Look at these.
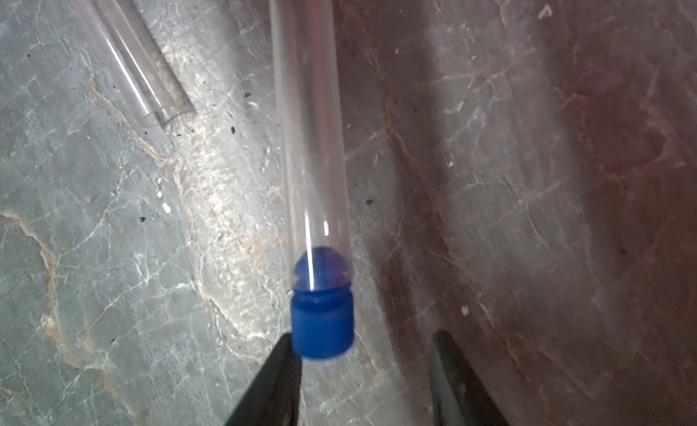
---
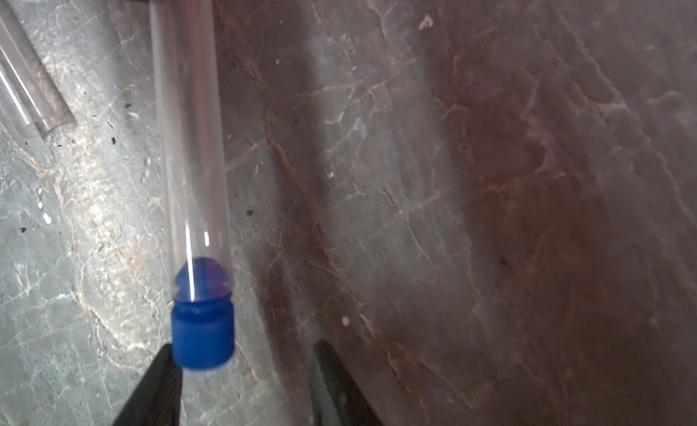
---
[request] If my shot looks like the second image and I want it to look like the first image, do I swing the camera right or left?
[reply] Left
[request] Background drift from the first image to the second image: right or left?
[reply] Left
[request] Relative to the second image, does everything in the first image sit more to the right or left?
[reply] Right
